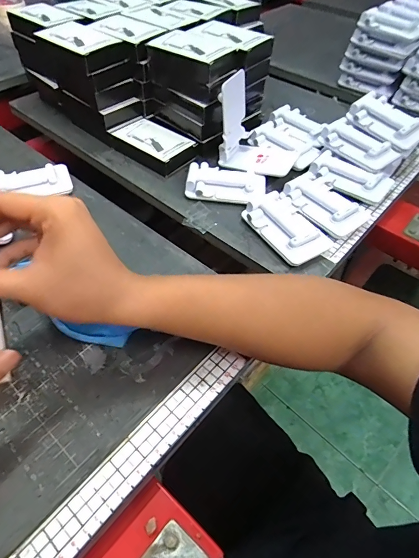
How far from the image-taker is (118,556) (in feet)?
0.895

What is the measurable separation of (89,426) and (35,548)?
8.4cm

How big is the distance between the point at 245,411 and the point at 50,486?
333 millimetres

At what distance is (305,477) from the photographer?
1.698 feet

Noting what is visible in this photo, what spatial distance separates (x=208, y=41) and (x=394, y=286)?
115.3cm

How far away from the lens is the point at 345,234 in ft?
1.514

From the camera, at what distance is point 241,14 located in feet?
2.033

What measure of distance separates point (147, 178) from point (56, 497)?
401mm

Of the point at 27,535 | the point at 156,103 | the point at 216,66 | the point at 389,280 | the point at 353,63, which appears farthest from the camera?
the point at 389,280

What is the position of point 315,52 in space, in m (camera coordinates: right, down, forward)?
(0.252, -0.540, 0.858)

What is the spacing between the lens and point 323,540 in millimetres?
387

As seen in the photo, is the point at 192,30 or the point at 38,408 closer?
the point at 38,408

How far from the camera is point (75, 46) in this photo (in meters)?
0.484

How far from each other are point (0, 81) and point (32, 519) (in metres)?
0.787

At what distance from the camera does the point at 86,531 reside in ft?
0.878

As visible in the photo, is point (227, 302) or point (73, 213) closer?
point (73, 213)

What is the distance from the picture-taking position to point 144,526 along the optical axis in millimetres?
286

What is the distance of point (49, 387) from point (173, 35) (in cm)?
49.3

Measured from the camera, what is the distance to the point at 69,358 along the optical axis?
34.9 cm

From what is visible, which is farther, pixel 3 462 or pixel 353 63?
pixel 353 63

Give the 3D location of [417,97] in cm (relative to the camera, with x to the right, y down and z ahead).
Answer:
(39.1, -34.3, 68.9)

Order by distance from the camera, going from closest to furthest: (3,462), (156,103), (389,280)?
(3,462), (156,103), (389,280)

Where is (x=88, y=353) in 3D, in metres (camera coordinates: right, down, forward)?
(-0.117, 0.072, 0.353)
